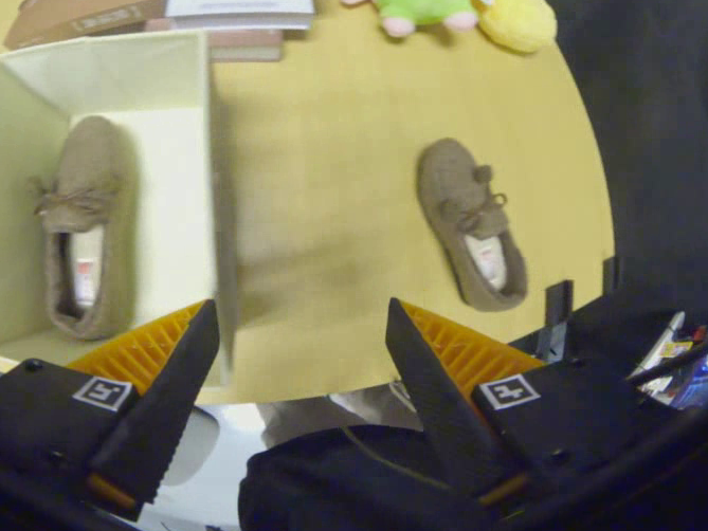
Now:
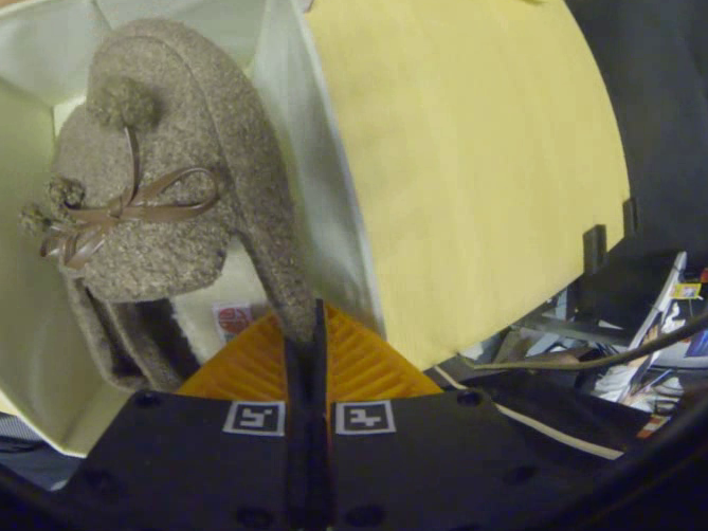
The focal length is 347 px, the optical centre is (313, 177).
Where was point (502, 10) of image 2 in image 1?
[479, 60]
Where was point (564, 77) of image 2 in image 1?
[543, 128]
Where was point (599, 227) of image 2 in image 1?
[567, 283]
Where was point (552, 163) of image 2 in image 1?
[512, 213]
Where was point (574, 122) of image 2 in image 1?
[547, 173]
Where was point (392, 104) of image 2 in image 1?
[339, 147]
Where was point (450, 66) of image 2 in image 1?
[407, 115]
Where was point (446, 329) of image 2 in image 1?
[365, 361]
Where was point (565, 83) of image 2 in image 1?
[543, 134]
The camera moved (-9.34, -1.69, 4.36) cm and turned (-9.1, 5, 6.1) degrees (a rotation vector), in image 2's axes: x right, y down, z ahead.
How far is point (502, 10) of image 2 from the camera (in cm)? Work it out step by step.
Same point in image 1: (479, 60)
Lens distortion: too large to triangulate
Estimated depth: about 42.5 cm
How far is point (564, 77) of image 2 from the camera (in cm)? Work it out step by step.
Same point in image 1: (543, 128)
Lens distortion: too large to triangulate
Estimated depth: about 43.7 cm
